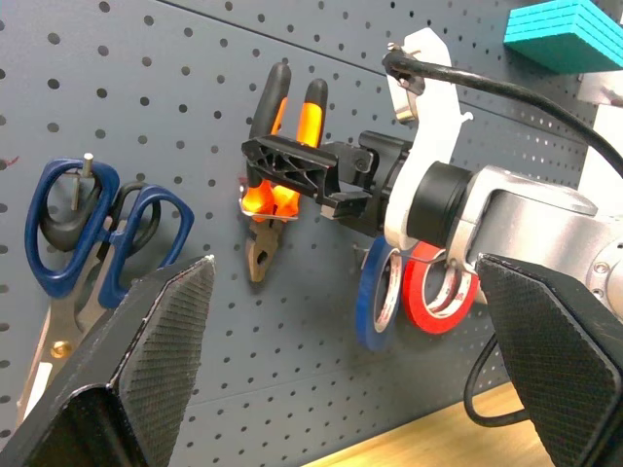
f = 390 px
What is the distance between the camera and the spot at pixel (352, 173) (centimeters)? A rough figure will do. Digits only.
23
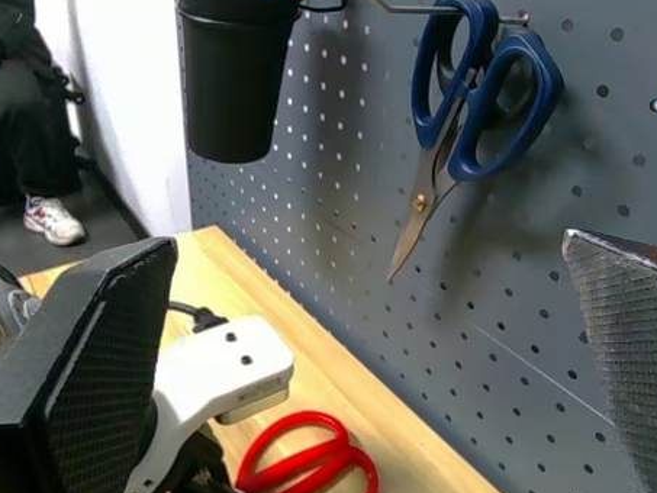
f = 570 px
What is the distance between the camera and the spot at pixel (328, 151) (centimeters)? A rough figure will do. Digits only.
46
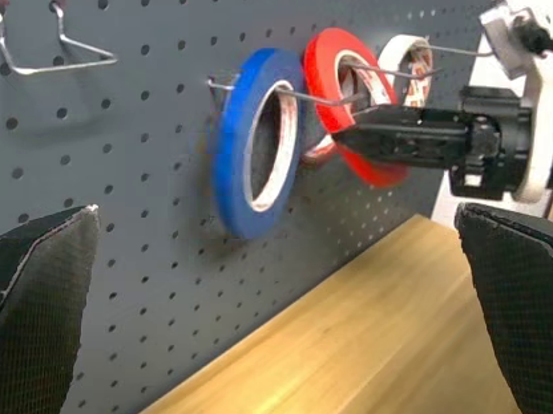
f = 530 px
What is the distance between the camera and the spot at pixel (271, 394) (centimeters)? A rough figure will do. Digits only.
41
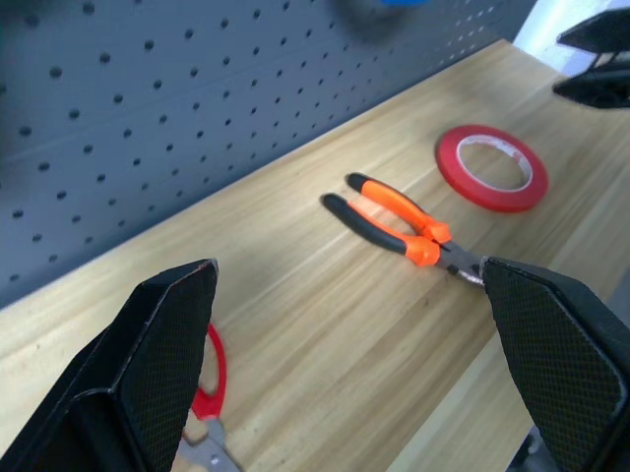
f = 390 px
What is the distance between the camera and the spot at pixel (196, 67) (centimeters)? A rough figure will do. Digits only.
26
